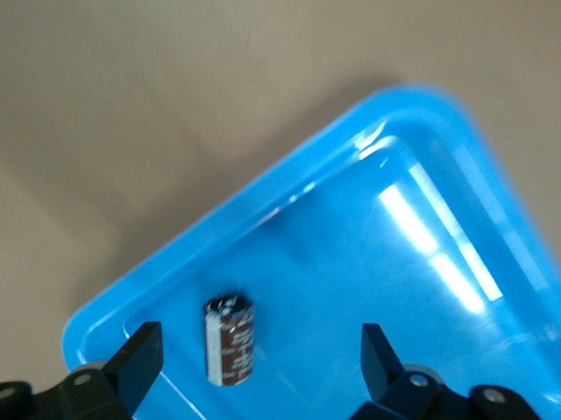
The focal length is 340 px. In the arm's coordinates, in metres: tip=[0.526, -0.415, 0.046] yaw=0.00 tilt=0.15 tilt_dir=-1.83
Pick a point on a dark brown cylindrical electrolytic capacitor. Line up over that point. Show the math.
Dark brown cylindrical electrolytic capacitor: pixel (229, 314)
Going straight down, the gripper lands at: (269, 295)
Offset right in the picture ~ -0.024 m
Offset up in the picture ~ -0.007 m
Picture right, in the arm's axes = (cos(yaw), sin(yaw)) = (cos(0.00), sin(0.00)) = (1.000, 0.000)
Picture up, in the arm's axes = (-sin(yaw), cos(yaw)) = (0.000, 1.000)
Move = offset right * picture right + offset up * picture up = -0.024 * (1.000, 0.000) + (-0.007) * (0.000, 1.000) = (-0.024, -0.007) m
Goal = tip + move = (0.526, -0.415) + (-0.024, -0.007) = (0.502, -0.422) m
Length of the move = sqrt((-0.024)**2 + (-0.007)**2) = 0.025 m
Lined up already (within 0.02 m)? 0.025 >= 0.02, so no
